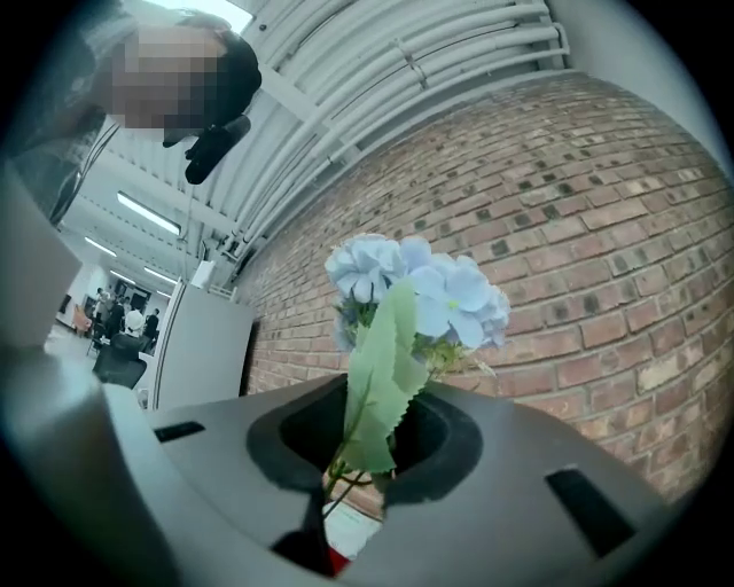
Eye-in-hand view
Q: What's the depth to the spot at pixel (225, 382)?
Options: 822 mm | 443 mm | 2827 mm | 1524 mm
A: 822 mm
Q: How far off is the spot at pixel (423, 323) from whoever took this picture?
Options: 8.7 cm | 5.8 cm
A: 8.7 cm
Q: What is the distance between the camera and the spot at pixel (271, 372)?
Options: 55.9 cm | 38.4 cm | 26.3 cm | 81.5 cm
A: 81.5 cm
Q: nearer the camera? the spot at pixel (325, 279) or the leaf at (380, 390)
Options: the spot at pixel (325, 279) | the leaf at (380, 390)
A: the leaf at (380, 390)
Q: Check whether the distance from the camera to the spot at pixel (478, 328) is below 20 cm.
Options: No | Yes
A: Yes
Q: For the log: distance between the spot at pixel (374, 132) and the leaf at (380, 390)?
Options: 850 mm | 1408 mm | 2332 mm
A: 1408 mm
